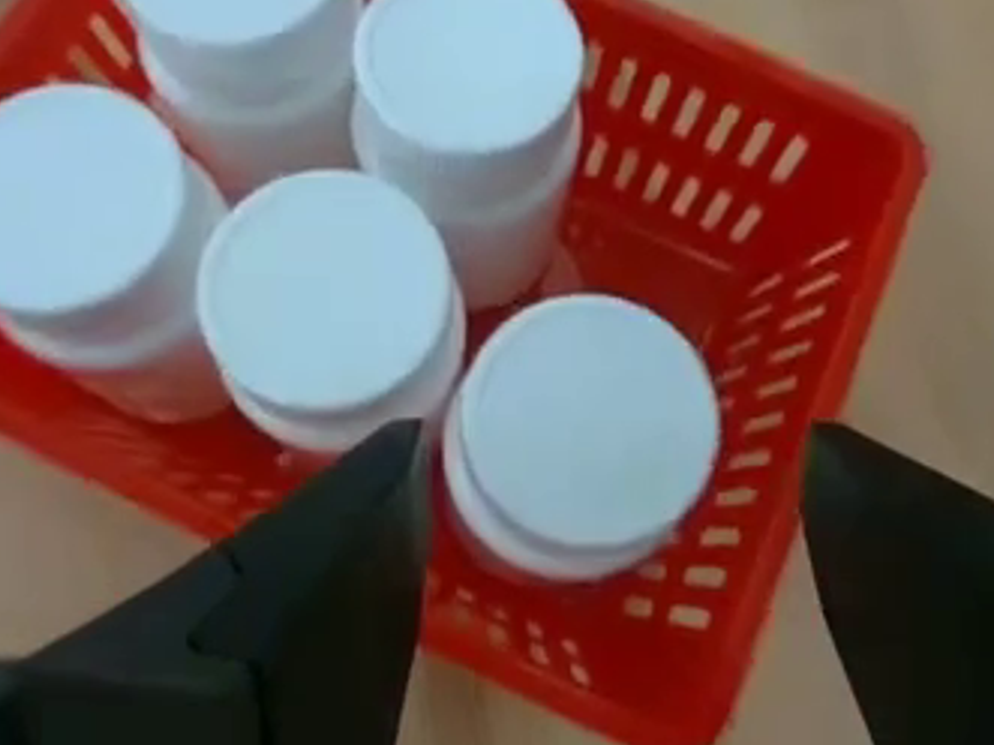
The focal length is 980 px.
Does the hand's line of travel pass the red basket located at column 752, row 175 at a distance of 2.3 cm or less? no
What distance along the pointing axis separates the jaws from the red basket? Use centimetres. ~9 cm
